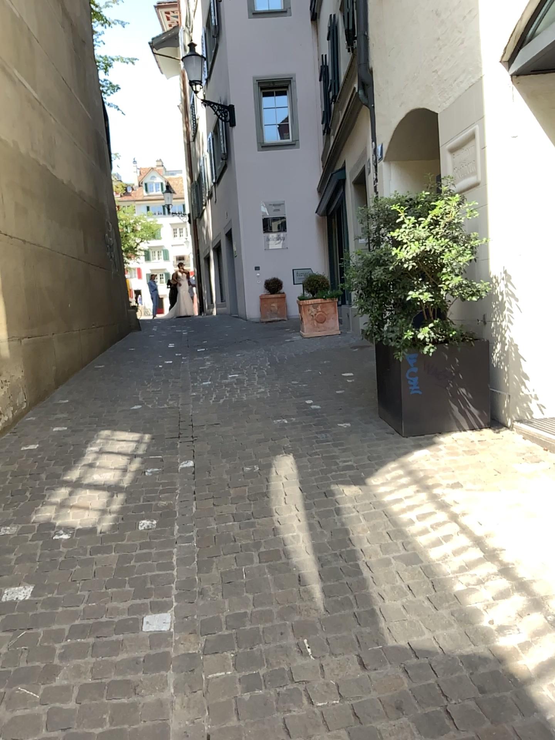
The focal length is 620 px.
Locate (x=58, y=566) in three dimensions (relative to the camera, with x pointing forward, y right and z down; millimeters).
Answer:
(2740, -975, 878)

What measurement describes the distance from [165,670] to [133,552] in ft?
2.75

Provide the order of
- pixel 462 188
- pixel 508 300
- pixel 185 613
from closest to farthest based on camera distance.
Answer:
pixel 185 613 → pixel 508 300 → pixel 462 188

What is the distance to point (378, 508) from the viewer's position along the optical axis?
309 cm

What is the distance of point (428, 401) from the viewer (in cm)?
411

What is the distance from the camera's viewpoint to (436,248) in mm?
3748

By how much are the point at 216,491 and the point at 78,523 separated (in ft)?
2.51

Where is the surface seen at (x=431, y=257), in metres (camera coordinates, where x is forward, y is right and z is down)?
(3.86, 0.95, -0.69)

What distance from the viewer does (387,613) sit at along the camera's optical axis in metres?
2.27

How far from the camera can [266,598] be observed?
244 centimetres

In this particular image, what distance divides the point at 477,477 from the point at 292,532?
1.09 metres

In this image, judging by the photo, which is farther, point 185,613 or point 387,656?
point 185,613

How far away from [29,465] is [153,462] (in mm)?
808

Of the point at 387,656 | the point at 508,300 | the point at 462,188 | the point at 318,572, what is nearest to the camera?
the point at 387,656

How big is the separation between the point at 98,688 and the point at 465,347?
302 centimetres

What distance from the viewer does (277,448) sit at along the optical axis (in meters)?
4.18

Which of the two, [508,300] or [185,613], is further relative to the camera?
[508,300]

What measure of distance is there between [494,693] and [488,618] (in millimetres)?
353

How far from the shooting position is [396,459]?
147 inches

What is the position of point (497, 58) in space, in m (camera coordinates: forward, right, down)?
(3.98, 1.40, -1.99)

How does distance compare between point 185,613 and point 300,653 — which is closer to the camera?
point 300,653

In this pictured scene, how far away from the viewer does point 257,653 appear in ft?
7.02

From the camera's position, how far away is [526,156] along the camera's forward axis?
394 cm
